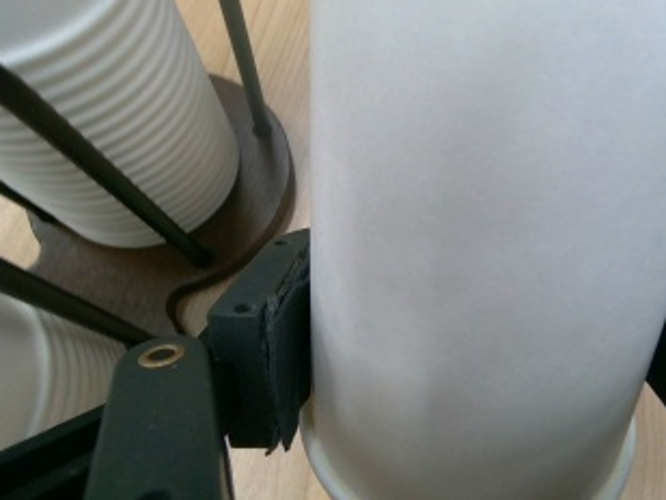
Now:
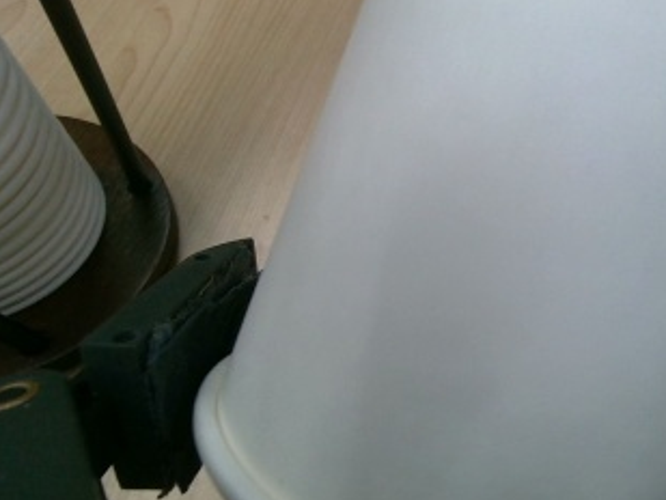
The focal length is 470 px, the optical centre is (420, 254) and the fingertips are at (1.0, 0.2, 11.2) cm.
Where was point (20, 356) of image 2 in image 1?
[193, 267]
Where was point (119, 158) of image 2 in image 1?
[249, 106]
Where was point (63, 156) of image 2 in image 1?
[214, 106]
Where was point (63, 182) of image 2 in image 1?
[210, 127]
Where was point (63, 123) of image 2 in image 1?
[212, 80]
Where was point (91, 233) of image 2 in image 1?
[232, 170]
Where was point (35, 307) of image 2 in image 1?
[197, 229]
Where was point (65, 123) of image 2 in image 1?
[213, 80]
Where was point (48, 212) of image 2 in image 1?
[206, 152]
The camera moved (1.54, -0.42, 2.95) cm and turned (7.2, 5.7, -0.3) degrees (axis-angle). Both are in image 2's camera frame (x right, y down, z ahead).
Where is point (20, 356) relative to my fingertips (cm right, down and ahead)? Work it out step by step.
In image 1: (193, 267)
Lens distortion: small
Without the rotation = (193, 267) rotated by (-7.2, -5.7, 0.3) degrees = (129, 328)
Parallax in x = 129 - 20 = 109 px
Pixels from centre = 129 - 420 = -291 px
Depth = (focal length × move right - pixels from centre × move ahead) / parallax = (470 × 1.54 - (-291) × 2.95) / 109 = (723.8 - (-858.45)) / 109 = 1582.25 / 109 = 14.5 cm
Right of the camera ≈ -12.5 cm
Down from the camera ≈ 3.2 cm
Offset = (right, down, depth) - fingertips = (-12.5, 3.2, 14.5) - (1.0, 0.2, 11.2) = (-13.5, 3.0, 3.3) cm
Between the fingers? no
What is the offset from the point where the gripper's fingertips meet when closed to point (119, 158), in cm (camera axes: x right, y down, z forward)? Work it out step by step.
In image 1: (249, 106)
Lens distortion: small
Without the rotation = (249, 106) rotated by (-7.2, -5.7, 0.3) degrees = (201, 163)
Parallax in x = 201 - 119 = 82 px
Pixels from centre = 201 - 420 = -219 px
Depth = (focal length × move right - pixels from centre × move ahead) / parallax = (470 × 1.54 - (-219) × 2.95) / 82 = (723.8 - (-646.05)) / 82 = 1369.85 / 82 = 16.7 cm
Right of the camera = (x - centre x) × depth / focal length = (119 - 420) × 16.7 / 470 = -10.7 cm
Down from the camera = (y - centre y) × depth / focal length = (158 - 254) × 16.7 / 470 = -3.4 cm
Offset = (right, down, depth) - fingertips = (-10.7, -3.4, 16.7) - (1.0, 0.2, 11.2) = (-11.7, -3.6, 5.5) cm
Between the fingers? no
